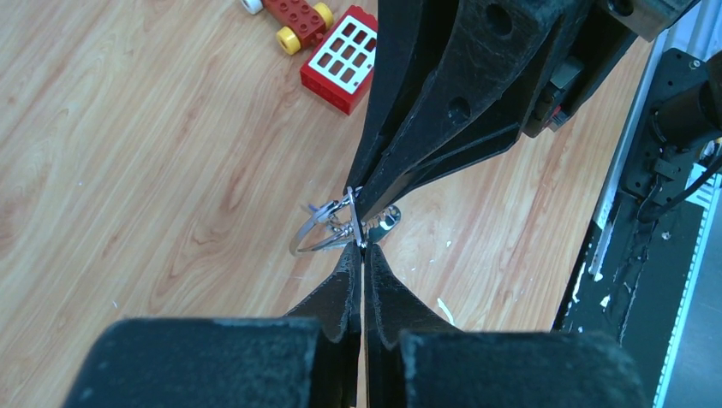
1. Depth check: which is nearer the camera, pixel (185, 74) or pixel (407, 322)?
pixel (407, 322)
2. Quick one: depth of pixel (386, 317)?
8.0 cm
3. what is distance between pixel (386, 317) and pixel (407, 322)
0.5 cm
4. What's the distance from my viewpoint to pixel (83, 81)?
39.0 cm
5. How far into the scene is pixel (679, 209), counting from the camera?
41.4 cm
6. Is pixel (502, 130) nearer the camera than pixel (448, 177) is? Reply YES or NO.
YES
